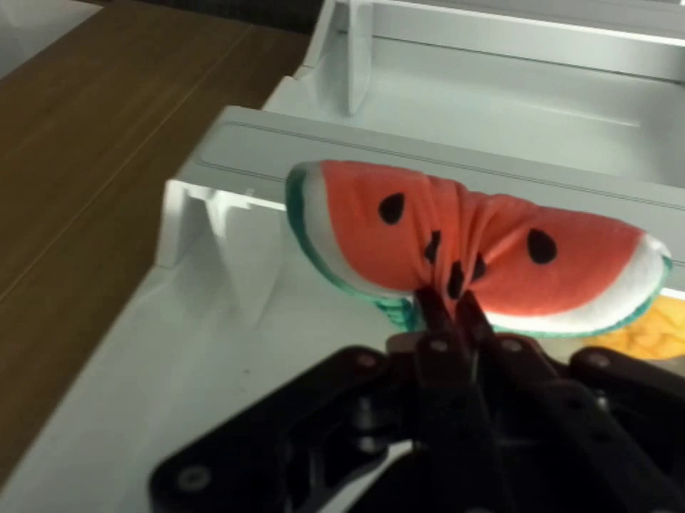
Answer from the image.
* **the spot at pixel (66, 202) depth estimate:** 755 millimetres.
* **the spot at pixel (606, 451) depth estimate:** 84 millimetres.
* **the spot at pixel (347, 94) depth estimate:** 621 millimetres.
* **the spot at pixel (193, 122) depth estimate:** 895 millimetres.
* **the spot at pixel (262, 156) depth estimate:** 352 millimetres.
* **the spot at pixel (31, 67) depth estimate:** 1001 millimetres.
